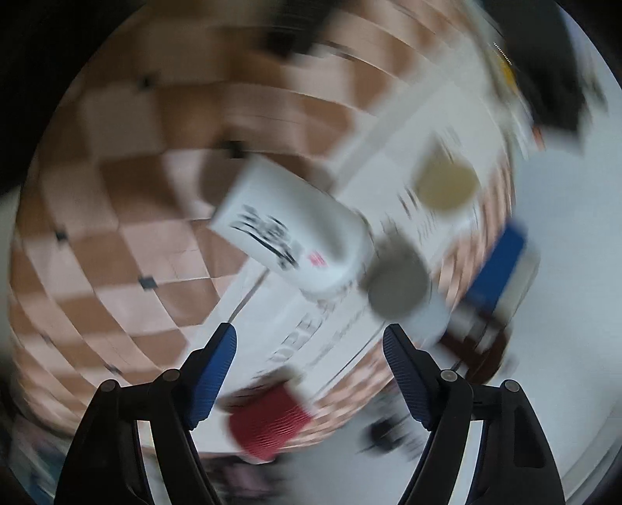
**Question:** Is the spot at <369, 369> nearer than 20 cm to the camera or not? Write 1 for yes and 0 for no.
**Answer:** 0

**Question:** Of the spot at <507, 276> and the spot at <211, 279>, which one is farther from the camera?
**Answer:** spot at <507, 276>

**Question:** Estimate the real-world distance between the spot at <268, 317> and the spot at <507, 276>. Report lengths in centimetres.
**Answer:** 123.2

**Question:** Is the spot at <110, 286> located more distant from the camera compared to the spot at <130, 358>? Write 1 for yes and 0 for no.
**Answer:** 0

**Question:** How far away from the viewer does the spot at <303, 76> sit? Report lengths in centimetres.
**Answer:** 14.1

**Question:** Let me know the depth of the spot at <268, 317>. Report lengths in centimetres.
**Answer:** 23.7

